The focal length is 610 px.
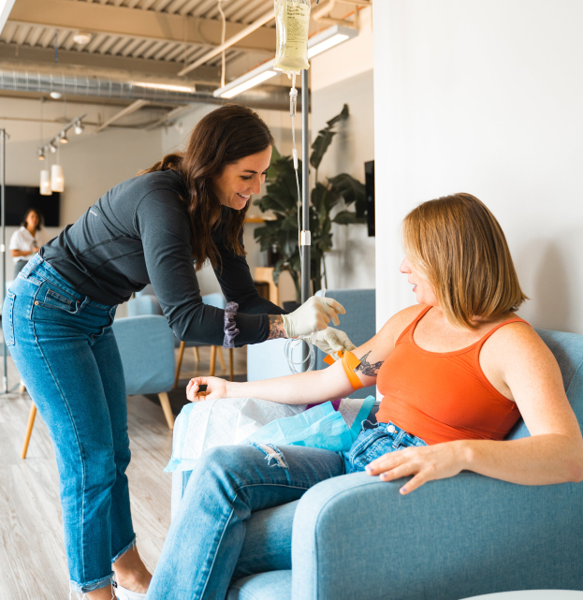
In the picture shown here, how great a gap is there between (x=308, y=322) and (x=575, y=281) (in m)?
0.61

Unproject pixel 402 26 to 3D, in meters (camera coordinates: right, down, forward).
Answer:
(0.33, -0.82, 1.84)

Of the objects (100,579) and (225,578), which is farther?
(100,579)

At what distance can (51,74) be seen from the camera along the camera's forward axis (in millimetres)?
5543

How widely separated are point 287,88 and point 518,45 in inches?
190

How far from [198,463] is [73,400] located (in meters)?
0.43

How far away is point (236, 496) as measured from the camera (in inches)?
43.7

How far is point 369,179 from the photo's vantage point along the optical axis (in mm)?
4793

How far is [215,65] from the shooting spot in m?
7.61

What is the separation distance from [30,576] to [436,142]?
1.79 metres

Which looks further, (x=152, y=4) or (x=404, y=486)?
(x=152, y=4)

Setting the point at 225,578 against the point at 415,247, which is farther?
the point at 415,247

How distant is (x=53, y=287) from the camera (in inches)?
56.9

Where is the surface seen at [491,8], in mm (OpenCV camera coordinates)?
(503, -731, 1537)

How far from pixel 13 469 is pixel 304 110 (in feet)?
6.96

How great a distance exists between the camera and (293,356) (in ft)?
7.75

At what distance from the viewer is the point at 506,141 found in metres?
1.51

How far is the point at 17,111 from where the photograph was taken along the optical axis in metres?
8.81

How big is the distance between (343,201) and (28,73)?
3.07 metres

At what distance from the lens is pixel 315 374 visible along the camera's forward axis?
160 cm

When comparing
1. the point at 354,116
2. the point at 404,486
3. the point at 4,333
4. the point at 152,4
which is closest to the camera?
the point at 404,486

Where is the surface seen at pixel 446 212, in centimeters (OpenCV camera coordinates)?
(33, -19, 130)

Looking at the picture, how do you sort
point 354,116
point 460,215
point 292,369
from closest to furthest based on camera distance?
1. point 460,215
2. point 292,369
3. point 354,116
